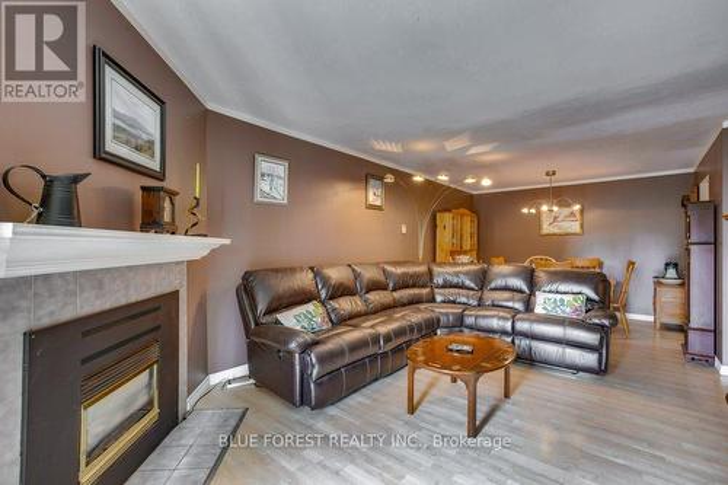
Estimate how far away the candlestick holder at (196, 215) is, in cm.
218.4
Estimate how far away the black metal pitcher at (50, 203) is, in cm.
116.4
